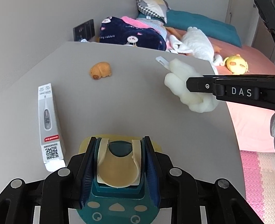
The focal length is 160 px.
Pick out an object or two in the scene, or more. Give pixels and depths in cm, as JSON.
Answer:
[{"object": "thermometer box", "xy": [49, 128], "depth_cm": 18.9}, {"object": "grey table", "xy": [120, 97], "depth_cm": 29.1}, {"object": "teal-and-cream toy", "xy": [119, 200], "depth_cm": 11.5}]

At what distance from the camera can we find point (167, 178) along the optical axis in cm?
7.8

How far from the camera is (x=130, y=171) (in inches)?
3.82

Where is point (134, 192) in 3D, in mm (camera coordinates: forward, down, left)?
(113, 62, 1)

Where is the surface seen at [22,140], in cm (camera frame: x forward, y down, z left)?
(19.6, 4.6, 17.5)

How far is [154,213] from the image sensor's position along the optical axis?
11.2 cm

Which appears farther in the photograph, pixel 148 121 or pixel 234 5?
pixel 234 5

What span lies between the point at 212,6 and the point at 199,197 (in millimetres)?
3214

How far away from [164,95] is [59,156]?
0.709 feet

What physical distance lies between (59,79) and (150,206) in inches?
12.11

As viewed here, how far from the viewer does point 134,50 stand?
0.45 meters

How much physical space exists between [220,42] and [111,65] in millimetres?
1755

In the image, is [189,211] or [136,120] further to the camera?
[136,120]

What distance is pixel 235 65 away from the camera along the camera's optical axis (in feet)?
3.32

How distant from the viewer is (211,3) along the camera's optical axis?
7.158ft

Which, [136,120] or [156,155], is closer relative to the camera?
[156,155]

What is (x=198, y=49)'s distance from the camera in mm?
995

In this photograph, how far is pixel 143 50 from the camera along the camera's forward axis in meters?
0.46
